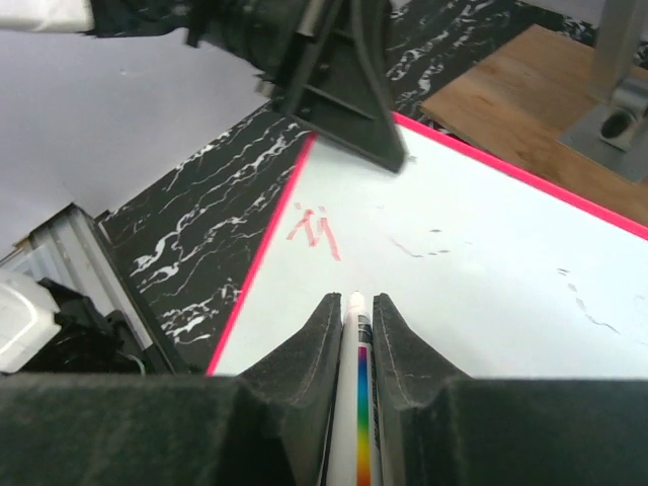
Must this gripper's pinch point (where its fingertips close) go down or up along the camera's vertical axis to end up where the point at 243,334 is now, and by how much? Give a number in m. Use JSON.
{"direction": "down", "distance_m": 0.048}

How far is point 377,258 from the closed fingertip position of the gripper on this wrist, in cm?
13.3

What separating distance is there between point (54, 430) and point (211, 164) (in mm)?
638

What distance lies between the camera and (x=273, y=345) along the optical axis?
309mm

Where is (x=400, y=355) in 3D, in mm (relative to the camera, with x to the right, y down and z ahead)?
(16, 23, 89)

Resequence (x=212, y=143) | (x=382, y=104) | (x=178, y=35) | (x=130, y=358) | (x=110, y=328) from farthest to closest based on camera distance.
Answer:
(x=212, y=143) > (x=178, y=35) > (x=110, y=328) > (x=130, y=358) > (x=382, y=104)

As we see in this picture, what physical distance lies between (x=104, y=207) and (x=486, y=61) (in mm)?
586

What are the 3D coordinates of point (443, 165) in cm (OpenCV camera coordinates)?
(7.3, -4.7, 26.1)

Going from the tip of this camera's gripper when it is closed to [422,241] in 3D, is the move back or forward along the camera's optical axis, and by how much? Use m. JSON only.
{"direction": "forward", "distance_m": 0.116}

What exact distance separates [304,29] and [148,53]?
1.387 feet

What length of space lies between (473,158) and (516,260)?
0.065m

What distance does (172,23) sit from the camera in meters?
0.280

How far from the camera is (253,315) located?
324 mm

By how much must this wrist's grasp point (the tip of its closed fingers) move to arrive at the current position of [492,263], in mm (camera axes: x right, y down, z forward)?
(92, -7, 97)

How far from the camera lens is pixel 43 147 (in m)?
0.600

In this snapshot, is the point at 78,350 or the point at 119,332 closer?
the point at 78,350

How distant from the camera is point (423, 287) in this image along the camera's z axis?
0.863ft

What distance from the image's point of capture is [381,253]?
0.911 feet

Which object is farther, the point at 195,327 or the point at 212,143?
the point at 212,143

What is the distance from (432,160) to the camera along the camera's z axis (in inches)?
10.43

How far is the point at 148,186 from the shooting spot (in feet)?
2.181

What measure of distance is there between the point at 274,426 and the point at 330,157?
26.5 cm

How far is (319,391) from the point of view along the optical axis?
0.241 feet

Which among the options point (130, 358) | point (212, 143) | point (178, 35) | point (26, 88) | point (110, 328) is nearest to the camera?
point (130, 358)

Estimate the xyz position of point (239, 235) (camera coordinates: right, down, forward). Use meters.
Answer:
(-0.103, -0.009, 0.554)

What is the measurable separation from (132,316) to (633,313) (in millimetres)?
504

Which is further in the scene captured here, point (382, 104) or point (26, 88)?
point (26, 88)
